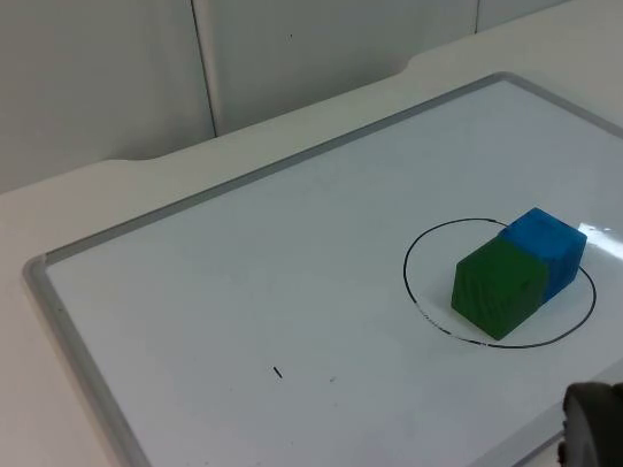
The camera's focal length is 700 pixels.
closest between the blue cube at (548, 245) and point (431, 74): The blue cube at (548, 245)
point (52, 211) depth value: 68.6 centimeters
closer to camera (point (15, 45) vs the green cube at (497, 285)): The green cube at (497, 285)
